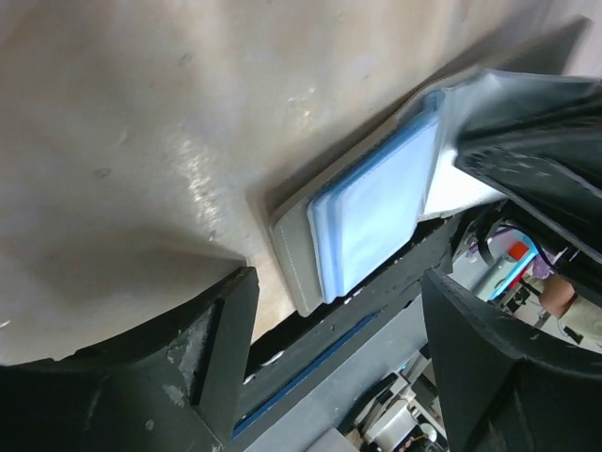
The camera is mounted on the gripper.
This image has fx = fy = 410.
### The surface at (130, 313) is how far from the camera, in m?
0.124 m

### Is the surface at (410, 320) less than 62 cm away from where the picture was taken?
Yes

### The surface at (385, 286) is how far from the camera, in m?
0.299 m

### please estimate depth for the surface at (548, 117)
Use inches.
6.2 in

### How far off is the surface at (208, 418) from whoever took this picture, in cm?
9.8 cm

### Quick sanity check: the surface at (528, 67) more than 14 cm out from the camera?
Yes

